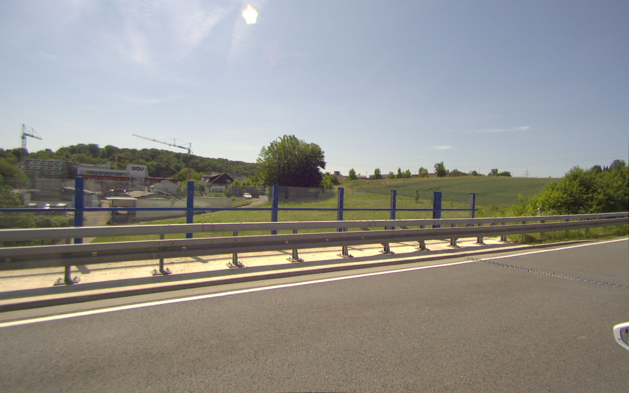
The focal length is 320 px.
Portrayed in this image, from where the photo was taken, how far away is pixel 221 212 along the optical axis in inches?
2675

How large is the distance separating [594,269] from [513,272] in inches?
78.8

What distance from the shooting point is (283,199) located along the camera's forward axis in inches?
3125

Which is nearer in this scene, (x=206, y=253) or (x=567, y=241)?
(x=206, y=253)

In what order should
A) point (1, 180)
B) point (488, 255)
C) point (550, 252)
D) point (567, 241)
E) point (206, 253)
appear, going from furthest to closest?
1. point (1, 180)
2. point (567, 241)
3. point (550, 252)
4. point (488, 255)
5. point (206, 253)

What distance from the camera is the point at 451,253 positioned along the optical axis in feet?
27.7

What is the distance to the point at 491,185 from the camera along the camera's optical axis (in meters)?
74.5

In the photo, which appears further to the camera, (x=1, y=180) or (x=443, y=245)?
(x=1, y=180)

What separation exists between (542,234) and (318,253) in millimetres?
9503

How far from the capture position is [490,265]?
7.19 meters

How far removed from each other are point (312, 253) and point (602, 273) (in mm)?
5965

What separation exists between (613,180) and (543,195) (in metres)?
8.39

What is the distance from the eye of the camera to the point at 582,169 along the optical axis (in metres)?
42.4

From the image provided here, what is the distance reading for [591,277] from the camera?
625 centimetres

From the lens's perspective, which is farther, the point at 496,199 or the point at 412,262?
the point at 496,199

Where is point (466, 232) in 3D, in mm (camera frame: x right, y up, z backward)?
(4462, -972, -9657)

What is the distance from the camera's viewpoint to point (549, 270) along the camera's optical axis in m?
6.78

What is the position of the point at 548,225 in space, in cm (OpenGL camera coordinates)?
(876, -97, -1221)

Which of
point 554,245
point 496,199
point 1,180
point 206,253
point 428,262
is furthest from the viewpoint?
point 496,199

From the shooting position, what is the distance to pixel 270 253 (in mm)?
7203

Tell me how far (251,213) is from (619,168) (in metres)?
62.8

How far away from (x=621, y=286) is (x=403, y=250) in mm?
4038

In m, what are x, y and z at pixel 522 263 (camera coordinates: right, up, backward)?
(4.74, -1.43, -7.43)
